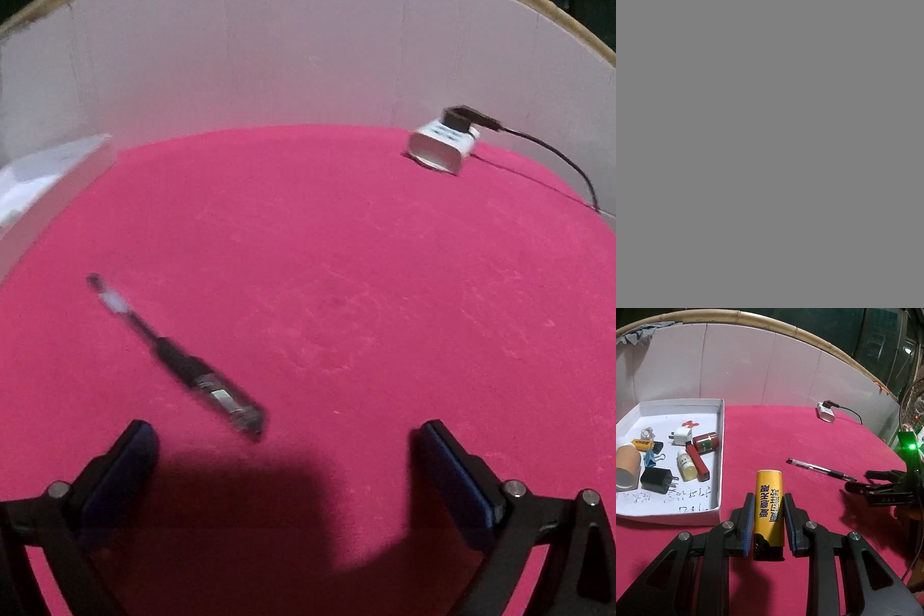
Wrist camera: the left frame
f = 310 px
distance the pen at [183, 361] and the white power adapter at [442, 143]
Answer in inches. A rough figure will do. Roughly 11 in.
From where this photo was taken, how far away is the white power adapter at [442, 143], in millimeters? Maybe 240 mm.
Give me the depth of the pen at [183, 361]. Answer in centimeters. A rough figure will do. Its depth is about 12 cm.
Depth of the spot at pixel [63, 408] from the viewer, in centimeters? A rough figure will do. Around 11 cm.
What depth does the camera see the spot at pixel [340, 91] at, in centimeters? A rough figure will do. It's roughly 30 cm from the lens.
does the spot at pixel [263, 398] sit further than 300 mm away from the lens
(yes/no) no
